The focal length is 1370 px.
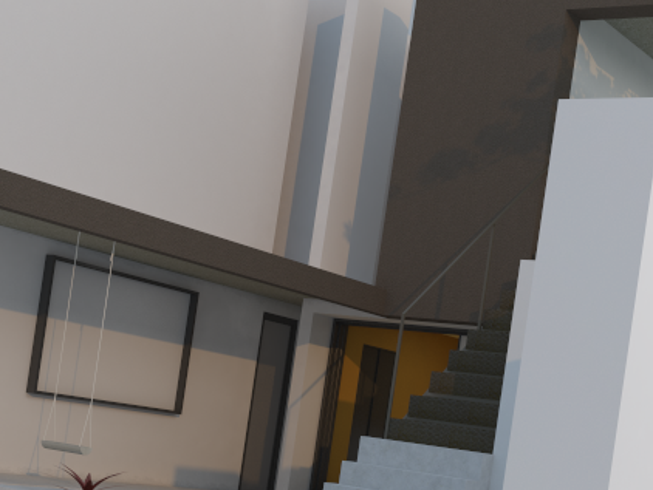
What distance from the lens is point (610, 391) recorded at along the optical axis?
17.8ft

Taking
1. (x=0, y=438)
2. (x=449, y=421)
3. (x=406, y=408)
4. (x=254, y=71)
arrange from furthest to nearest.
(x=406, y=408), (x=254, y=71), (x=0, y=438), (x=449, y=421)

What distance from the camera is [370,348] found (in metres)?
15.6

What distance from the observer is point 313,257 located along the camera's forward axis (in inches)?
586

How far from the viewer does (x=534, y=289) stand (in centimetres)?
575

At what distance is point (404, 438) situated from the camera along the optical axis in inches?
434

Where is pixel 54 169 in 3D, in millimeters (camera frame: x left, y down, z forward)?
(2464, -663, 13018)

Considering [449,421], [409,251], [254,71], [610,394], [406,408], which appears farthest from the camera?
[406,408]

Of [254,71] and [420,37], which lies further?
[254,71]

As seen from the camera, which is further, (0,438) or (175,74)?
(175,74)

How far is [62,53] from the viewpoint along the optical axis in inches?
515

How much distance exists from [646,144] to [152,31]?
9.04m

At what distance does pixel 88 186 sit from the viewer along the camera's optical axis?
1334 cm

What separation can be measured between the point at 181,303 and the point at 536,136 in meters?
4.02

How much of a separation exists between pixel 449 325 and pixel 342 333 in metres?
1.66

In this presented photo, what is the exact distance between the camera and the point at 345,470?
1063 cm

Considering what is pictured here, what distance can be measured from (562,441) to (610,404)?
10.3 inches

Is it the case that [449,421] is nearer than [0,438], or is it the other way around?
[449,421]

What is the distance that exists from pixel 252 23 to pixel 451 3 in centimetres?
227

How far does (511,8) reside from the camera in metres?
13.6

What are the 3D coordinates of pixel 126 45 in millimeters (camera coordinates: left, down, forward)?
(1886, -1866, 13690)

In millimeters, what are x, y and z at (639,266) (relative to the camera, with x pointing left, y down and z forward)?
(-1265, 81, 5480)

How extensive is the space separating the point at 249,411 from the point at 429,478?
536 centimetres
